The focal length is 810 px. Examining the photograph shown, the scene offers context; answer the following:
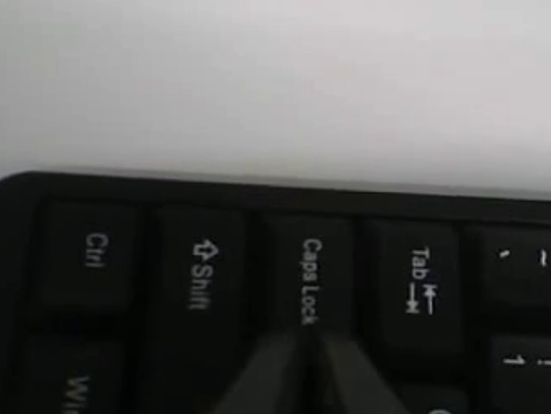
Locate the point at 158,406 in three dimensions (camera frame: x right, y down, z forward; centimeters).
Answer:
(-1.9, 3.2, 13.2)

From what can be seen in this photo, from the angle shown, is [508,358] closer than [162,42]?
Yes

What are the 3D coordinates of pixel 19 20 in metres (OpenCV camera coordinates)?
(-0.055, -0.040, 0.177)

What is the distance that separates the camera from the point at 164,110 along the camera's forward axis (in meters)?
0.172

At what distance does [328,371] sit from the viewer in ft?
0.329

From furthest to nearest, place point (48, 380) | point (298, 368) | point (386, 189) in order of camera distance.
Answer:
point (386, 189) > point (48, 380) > point (298, 368)

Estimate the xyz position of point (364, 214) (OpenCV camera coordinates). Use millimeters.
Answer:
(16, 1, 149)

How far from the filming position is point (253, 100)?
0.574 ft

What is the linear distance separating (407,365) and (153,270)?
0.046 metres

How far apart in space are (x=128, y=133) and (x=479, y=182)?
0.244 feet

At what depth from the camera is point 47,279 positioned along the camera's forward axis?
140mm

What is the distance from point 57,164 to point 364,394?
95 millimetres

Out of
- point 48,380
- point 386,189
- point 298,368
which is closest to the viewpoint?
point 298,368

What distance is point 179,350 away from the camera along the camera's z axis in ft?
0.444

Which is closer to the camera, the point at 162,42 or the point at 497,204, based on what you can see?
the point at 497,204

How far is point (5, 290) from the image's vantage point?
14.1cm

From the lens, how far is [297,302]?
0.457 ft

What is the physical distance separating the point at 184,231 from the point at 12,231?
0.030 meters

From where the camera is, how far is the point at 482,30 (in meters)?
0.186

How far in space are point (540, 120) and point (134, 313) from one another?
0.099m

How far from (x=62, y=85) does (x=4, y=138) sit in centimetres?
1.6

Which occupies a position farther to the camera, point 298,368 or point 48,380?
point 48,380

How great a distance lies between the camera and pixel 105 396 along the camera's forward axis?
132 mm
